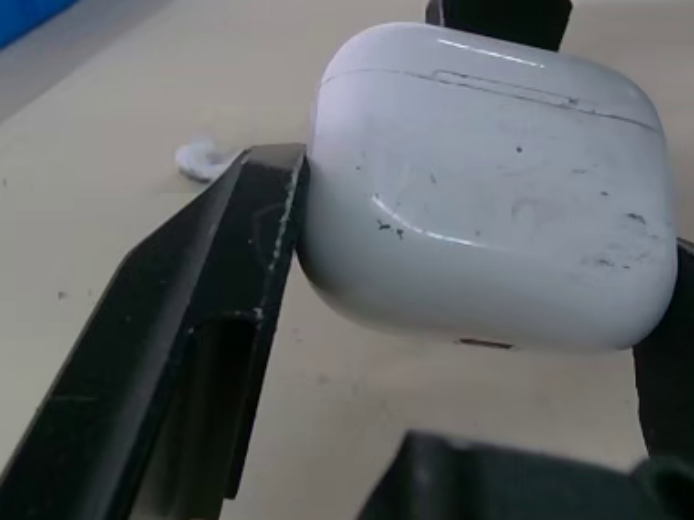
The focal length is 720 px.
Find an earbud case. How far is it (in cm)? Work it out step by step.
Location: (479, 185)
Edges: (309, 165), (672, 210)
Apparent size = √((672 - 309)² + (210 - 165)²) = 366 px
Physical size ≈ 4.5 cm
Distance from the camera = focal length · physical size / apparent size = 720 · 4.5 / 366 = 8.9 cm
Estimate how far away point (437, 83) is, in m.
0.093
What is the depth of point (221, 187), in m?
0.084
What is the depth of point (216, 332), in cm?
6.3
